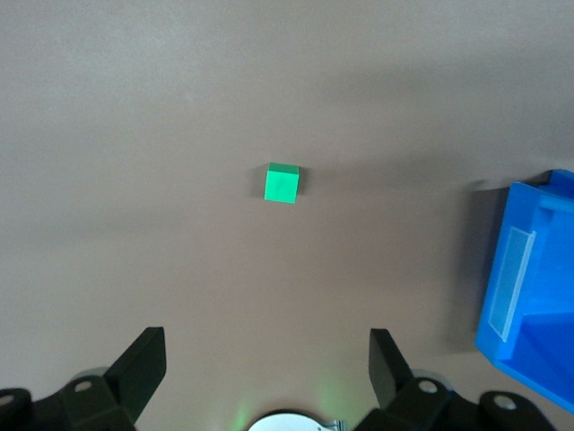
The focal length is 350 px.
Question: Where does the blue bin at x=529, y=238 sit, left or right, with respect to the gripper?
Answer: right

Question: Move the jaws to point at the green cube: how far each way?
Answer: 0.0 inches right / 3.2 inches up

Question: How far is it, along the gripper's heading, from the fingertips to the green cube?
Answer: roughly 9.4 inches

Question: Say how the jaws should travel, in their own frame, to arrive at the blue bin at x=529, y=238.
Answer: 10.6 inches right / 0.9 inches up / 8.3 inches forward

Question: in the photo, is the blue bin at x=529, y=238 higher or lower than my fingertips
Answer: higher

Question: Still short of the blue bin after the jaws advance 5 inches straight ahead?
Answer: yes

